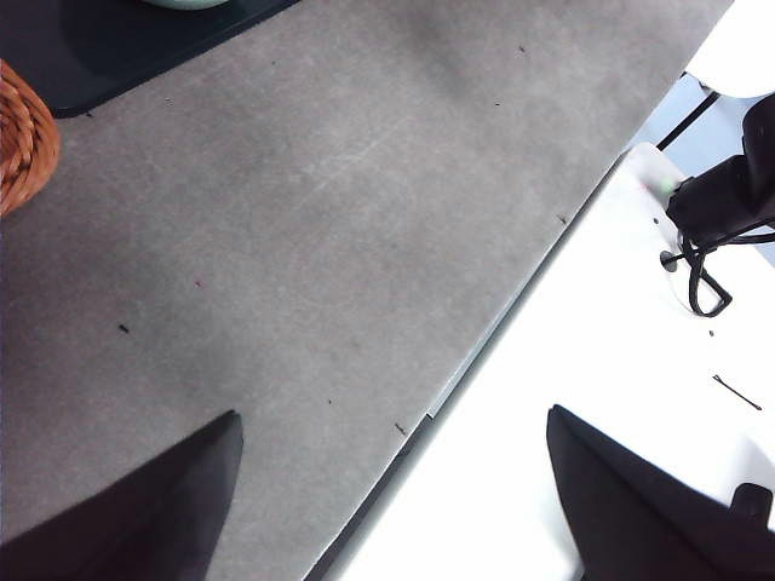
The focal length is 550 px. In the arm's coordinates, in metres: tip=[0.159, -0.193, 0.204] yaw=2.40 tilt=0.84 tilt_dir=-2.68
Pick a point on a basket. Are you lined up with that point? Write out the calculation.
Basket: pixel (30, 142)
Where the gripper would land if it went straight down: (264, 487)
Gap right in the picture ≈ -0.118 m
Gap up in the picture ≈ 0.125 m
Picture right, in the arm's axes = (cos(yaw), sin(yaw)) = (cos(2.40), sin(2.40)) = (-0.737, 0.675)
Picture up, in the arm's axes = (-sin(yaw), cos(yaw)) = (-0.675, -0.737)
Move = gap right × picture right + gap up × picture up = -0.118 × (-0.737, 0.675) + 0.125 × (-0.675, -0.737) = (0.003, -0.172) m
Target = tip + move = (0.159, -0.193) + (0.003, -0.172) = (0.162, -0.365) m
Distance to move = √(0.003² + (-0.172)²) = 0.172 m
Lined up (within 0.02 m)? 0.172 ≥ 0.02, so no
